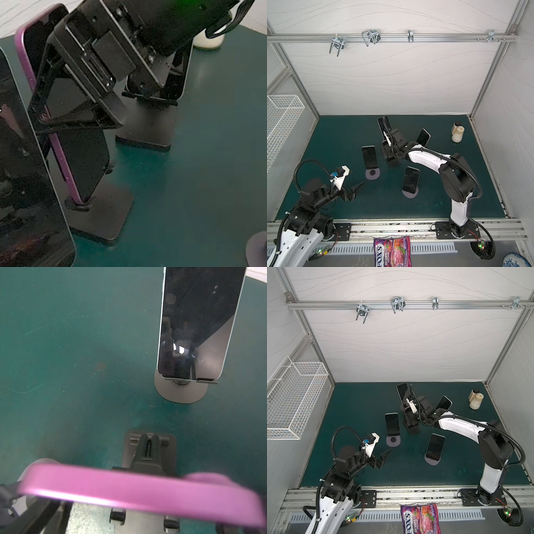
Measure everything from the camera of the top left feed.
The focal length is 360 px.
The actual distance between point [254, 61] and point [42, 2] is close to 40.7 cm.
The photo places the black phone stand at [103, 216] at a depth of 35.1 cm.
Compared with point [256, 137], point [254, 61] is farther from the lens by 18.1 cm.
Of point [42, 2] and point [159, 50], the camera is farther from point [42, 2].
Seen from the camera, point [99, 259] lies at a depth of 31.9 cm.
Comparing point [74, 229] and point [48, 132], the more distant object is point [74, 229].
